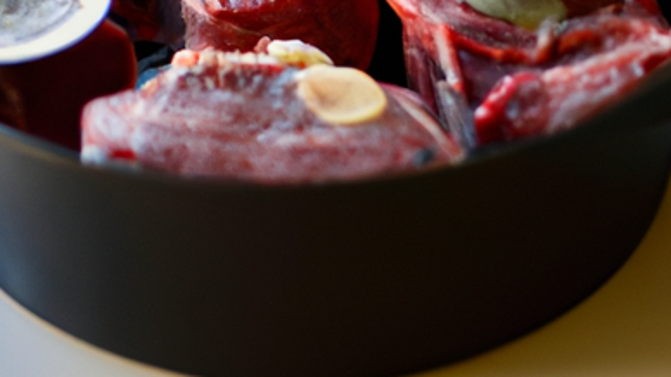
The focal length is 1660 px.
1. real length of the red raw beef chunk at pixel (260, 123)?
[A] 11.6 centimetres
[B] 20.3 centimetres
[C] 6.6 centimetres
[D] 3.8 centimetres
A
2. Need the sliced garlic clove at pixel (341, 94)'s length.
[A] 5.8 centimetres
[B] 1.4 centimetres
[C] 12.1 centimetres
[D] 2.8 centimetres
D
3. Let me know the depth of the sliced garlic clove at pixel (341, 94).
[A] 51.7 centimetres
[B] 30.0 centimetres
A
